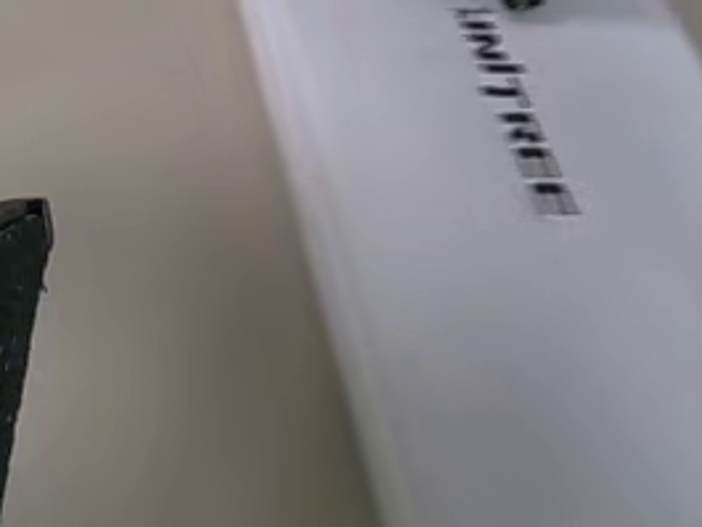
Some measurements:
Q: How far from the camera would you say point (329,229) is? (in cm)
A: about 21.2 cm
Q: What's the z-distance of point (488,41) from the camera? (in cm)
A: about 22.6 cm
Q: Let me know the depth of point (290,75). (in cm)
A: about 22.8 cm
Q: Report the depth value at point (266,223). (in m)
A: about 0.214 m
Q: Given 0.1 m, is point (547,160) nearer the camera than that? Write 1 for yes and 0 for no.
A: 0
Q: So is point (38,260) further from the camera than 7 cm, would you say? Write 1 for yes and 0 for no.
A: 1
